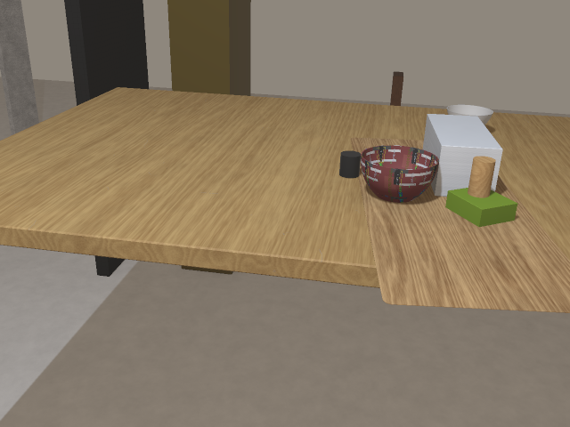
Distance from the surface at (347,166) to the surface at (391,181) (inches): 5
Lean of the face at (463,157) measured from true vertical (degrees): 0
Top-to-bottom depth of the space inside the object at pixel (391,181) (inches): 2
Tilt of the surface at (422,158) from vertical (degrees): 7
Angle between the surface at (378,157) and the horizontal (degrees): 79
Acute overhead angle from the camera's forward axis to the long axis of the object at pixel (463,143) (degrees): 6
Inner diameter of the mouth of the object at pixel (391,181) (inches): 4
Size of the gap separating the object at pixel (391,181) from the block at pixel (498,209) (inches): 1
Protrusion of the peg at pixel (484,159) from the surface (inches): 2
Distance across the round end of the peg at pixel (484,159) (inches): 1
